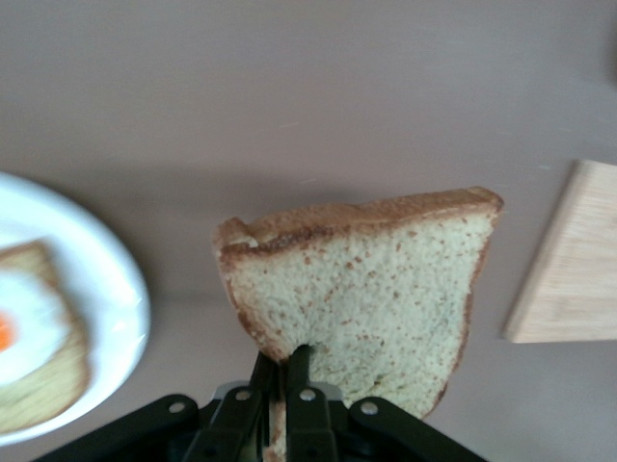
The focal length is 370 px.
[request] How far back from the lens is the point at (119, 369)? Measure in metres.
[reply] 0.304 metres
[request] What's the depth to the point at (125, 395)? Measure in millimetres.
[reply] 353 millimetres
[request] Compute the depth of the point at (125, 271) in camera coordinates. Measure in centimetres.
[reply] 27.6 centimetres
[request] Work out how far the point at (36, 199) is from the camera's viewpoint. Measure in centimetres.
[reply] 24.9 centimetres
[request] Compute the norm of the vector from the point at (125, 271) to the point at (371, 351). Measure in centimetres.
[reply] 19.9 centimetres
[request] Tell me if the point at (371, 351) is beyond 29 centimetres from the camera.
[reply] No
